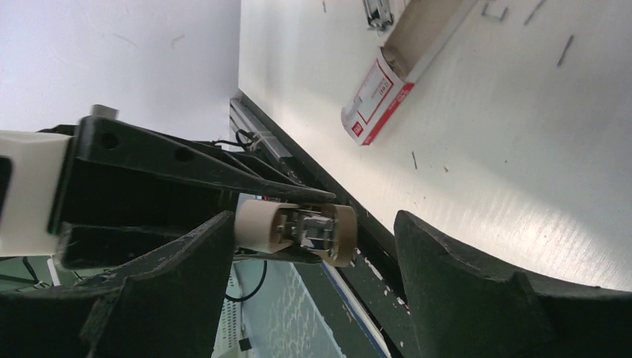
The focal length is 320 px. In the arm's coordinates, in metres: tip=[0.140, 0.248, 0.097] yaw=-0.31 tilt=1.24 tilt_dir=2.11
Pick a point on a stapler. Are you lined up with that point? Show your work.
Stapler: pixel (318, 230)
Going straight down, the gripper lands at: (461, 194)
Offset right in the image ~ 0.008 m, after correcting for the viewing angle (in raw pixels, the point is left of the landing spot)
Offset up in the image ~ -0.004 m
Image right, in the arm's axes = (cos(yaw), sin(yaw)) = (cos(-0.31), sin(-0.31)) = (0.952, -0.305)
Image up, in the arm's axes = (-sin(yaw), cos(yaw)) = (0.305, 0.952)
Move = offset right * image right + offset up * image up = 0.008 * (0.952, -0.305) + (-0.004) * (0.305, 0.952) = (0.006, -0.006) m
New position = tip + move = (0.140, 0.248) + (0.006, -0.006) = (0.146, 0.242) m
Distance to move = sqrt(0.006**2 + (-0.006)**2) = 0.008 m
Lined up (within 0.02 m)? 0.008 < 0.02, so yes
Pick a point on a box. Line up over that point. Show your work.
Box: pixel (375, 96)
Going straight down, the gripper lands at: (461, 194)
Offset right in the image ~ -0.069 m
Offset up in the image ~ 0.058 m
Image right, in the arm's axes = (cos(yaw), sin(yaw)) = (cos(-0.31), sin(-0.31)) = (0.952, -0.305)
Image up, in the arm's axes = (-sin(yaw), cos(yaw)) = (0.305, 0.952)
Move = offset right * image right + offset up * image up = -0.069 * (0.952, -0.305) + 0.058 * (0.305, 0.952) = (-0.048, 0.076) m
New position = tip + move = (0.140, 0.248) + (-0.048, 0.076) = (0.092, 0.324) m
Distance to move = sqrt((-0.048)**2 + 0.076**2) = 0.090 m
Lined up before the move (within 0.02 m)? 0.090 >= 0.02, so no
